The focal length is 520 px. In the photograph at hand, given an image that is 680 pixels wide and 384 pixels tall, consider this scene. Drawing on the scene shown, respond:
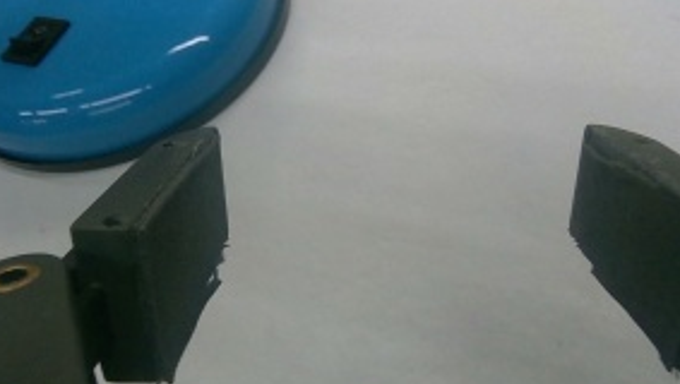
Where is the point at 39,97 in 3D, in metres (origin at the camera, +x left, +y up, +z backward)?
(0.098, 0.031, -0.172)

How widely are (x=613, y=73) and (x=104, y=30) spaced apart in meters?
0.175

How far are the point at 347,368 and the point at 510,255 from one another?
0.054 meters

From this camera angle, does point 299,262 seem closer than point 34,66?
Yes

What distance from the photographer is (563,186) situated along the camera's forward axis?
152mm

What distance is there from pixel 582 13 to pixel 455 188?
8.7 centimetres

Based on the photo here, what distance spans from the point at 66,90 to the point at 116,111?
0.060 feet

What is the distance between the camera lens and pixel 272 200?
16.5 cm

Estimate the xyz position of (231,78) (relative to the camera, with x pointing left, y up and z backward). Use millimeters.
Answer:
(38, 40, -183)

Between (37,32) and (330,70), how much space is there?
10.3 centimetres

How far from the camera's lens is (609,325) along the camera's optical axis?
13.1 centimetres

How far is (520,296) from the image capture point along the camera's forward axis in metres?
0.138

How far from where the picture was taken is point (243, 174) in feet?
0.566

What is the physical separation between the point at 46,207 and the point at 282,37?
0.335 feet

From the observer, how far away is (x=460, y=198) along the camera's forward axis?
15.5 cm

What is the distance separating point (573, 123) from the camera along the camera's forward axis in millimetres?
161

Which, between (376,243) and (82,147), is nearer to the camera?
(376,243)

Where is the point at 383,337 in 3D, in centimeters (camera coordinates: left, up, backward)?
(-1.2, -3.8, -13.9)

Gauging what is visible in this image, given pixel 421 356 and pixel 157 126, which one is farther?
pixel 157 126

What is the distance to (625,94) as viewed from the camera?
0.163 metres

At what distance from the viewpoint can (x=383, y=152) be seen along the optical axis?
0.549 feet
